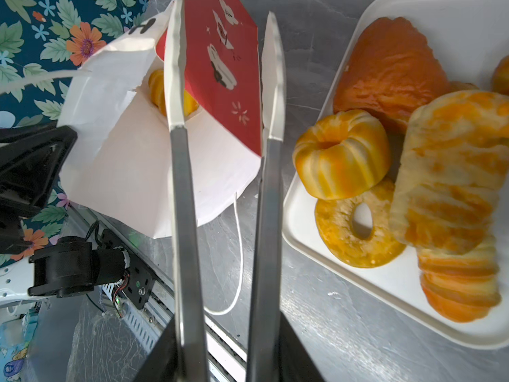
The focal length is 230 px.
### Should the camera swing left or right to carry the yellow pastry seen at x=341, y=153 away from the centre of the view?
Left.

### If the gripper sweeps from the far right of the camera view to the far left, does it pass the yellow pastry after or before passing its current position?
Before.

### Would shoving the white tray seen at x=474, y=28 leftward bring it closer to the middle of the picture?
Yes.

